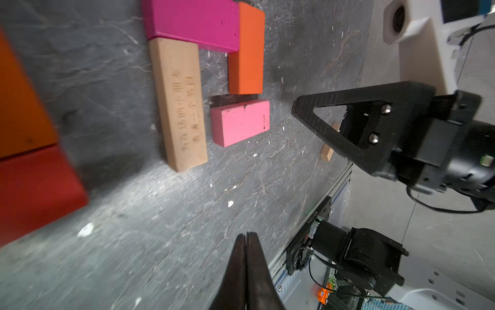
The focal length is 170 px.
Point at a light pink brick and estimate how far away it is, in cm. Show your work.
Pixel: (241, 122)
Opposite edges: (238, 103), (244, 139)
Apparent size = sqrt((244 - 238)^2 + (139 - 103)^2) = 36 px
Physical size: about 2.9 cm
Depth = focal length * physical size / apparent size = 170 * 2.9 / 36 = 13.7 cm
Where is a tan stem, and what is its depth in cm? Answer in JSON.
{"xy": [179, 105], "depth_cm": 10.5}
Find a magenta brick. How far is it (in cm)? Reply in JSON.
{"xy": [193, 23], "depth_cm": 10.0}
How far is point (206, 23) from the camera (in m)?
0.11
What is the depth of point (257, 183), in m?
0.20
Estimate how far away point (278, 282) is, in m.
0.31
